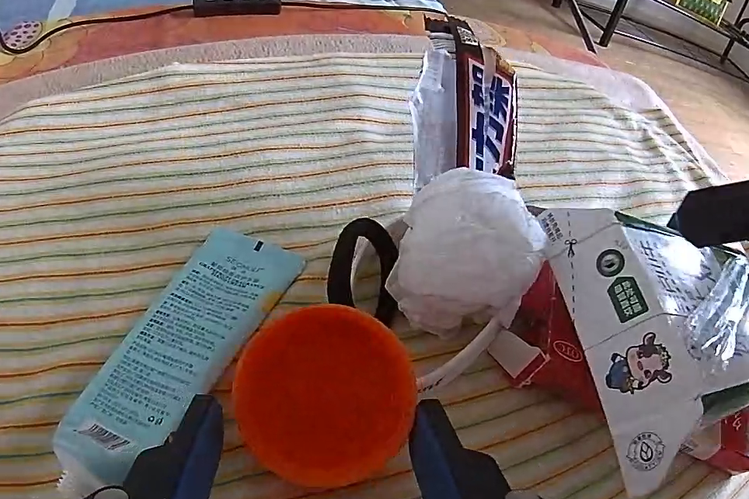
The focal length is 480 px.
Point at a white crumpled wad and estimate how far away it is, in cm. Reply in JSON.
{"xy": [465, 257], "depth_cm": 13.5}
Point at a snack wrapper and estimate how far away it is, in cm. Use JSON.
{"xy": [488, 116], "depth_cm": 14.6}
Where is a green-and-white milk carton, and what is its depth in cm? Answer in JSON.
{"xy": [643, 333], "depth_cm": 12.0}
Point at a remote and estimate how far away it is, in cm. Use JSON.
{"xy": [237, 5], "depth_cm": 31.2}
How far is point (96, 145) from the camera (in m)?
0.187
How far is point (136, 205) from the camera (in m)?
0.173
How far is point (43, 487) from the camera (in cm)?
11.3
